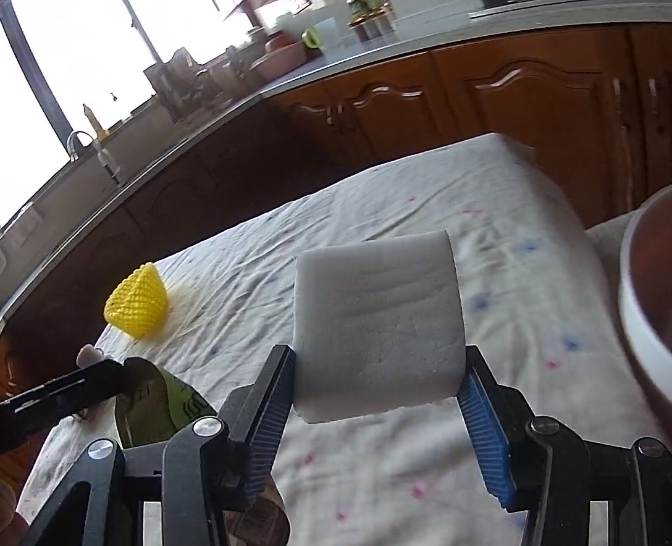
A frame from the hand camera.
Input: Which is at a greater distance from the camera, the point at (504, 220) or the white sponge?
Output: the point at (504, 220)
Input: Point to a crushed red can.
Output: I can't spot any crushed red can.
